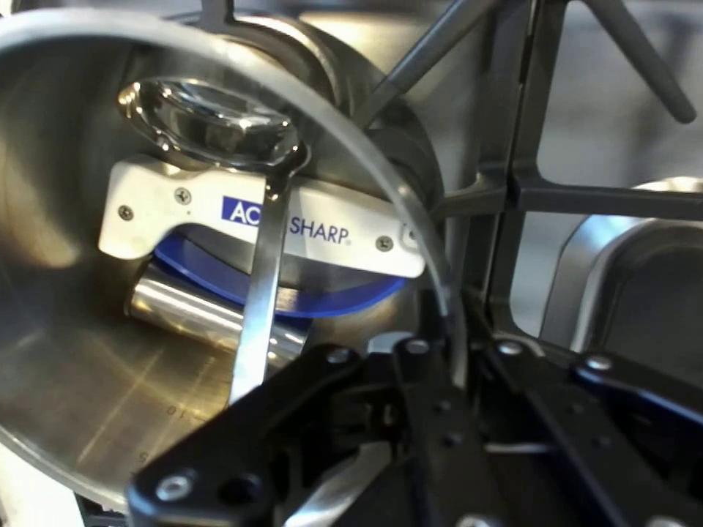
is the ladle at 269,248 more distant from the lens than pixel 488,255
No.
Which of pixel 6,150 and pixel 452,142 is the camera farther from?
Pixel 452,142.
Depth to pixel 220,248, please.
23.4 centimetres.
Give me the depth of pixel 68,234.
21.3 centimetres.
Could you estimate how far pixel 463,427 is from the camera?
9.2 centimetres.
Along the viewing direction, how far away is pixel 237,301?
23.3 centimetres.
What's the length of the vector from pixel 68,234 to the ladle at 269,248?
9.0 centimetres.
